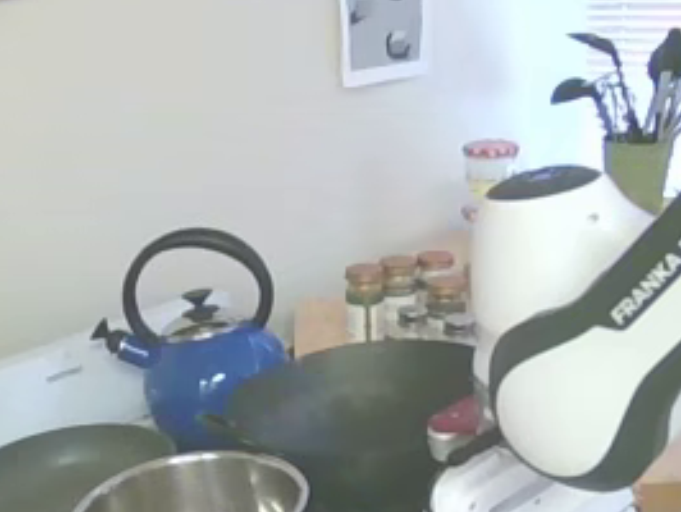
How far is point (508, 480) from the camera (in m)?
0.652
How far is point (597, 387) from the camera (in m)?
0.481
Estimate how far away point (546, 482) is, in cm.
68.4
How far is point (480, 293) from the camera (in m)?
0.623
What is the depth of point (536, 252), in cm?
58.2
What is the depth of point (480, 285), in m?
0.620
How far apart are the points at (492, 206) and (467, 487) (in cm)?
17.7
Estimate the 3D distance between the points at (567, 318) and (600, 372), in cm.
3.1
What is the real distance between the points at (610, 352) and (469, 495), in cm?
18.8
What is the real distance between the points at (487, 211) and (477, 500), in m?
0.182
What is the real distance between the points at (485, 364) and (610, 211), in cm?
12.9
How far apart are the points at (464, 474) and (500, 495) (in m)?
0.029
